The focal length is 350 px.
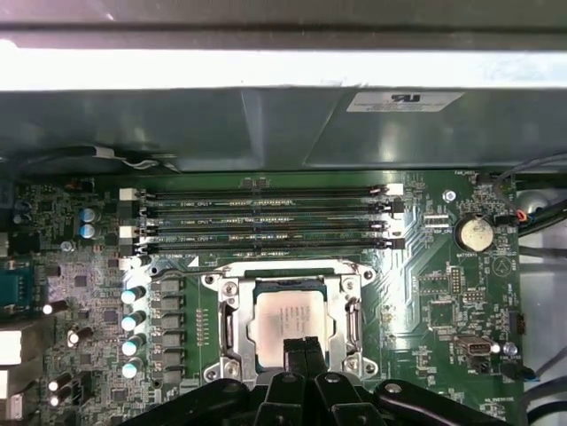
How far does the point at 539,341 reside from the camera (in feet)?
0.75

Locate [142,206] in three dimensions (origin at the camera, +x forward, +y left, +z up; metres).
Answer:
(0.198, 0.079, 0.006)

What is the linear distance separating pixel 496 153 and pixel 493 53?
0.13 metres

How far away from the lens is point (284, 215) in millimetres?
208

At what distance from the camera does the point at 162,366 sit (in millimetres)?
202

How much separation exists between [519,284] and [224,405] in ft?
0.66

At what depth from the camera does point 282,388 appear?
10.3cm

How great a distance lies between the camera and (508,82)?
64 millimetres

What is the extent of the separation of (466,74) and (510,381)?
0.736 feet

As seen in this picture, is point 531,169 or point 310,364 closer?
point 310,364

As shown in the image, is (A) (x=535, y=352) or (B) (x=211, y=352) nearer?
(B) (x=211, y=352)

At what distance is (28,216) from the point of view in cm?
20.3

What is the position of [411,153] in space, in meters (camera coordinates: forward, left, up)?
(0.175, -0.065, 0.032)

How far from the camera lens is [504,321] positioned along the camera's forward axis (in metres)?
0.21

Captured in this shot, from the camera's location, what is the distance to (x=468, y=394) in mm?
212

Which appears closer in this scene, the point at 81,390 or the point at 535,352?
the point at 81,390

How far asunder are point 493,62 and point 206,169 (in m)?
0.17
